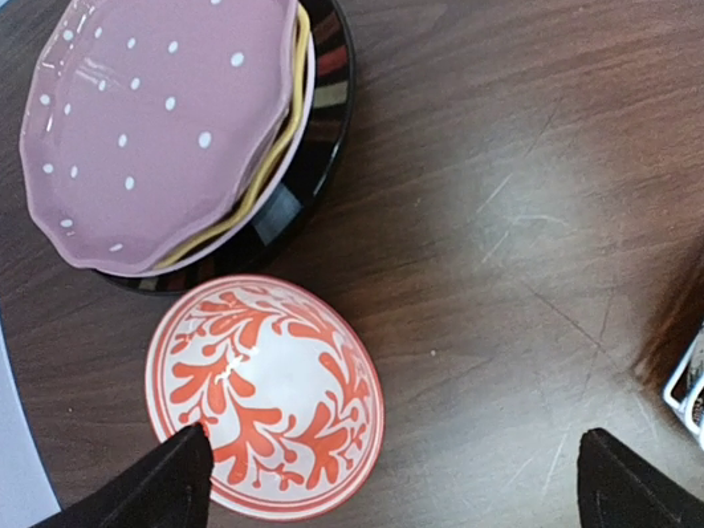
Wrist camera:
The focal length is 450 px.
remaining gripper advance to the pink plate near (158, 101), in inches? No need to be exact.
6
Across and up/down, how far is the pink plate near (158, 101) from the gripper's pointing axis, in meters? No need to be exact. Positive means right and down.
-0.12, -0.06
